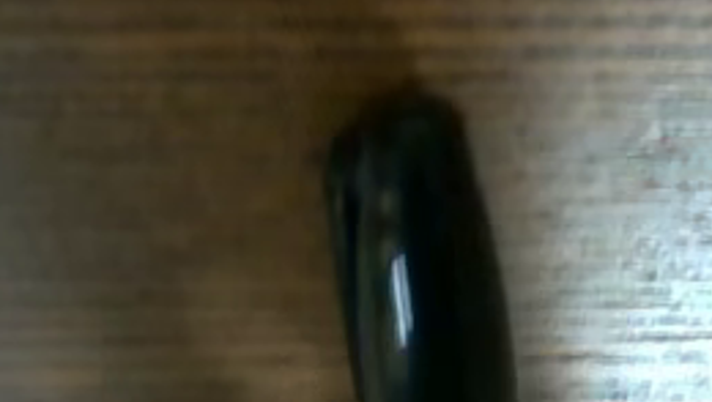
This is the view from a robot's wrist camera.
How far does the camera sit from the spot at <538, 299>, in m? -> 0.079
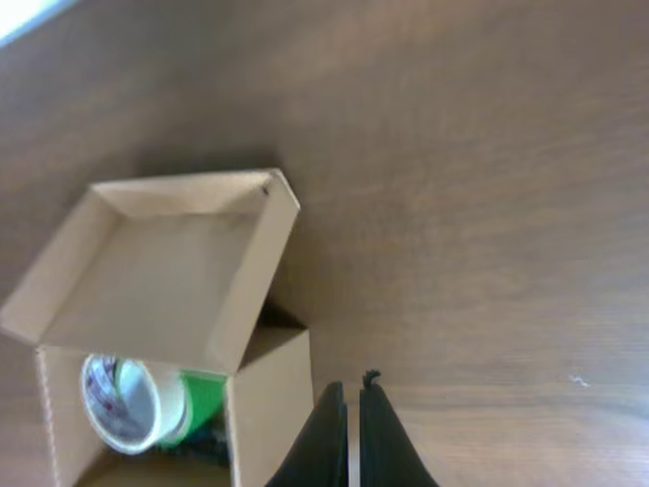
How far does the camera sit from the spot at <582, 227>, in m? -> 0.258
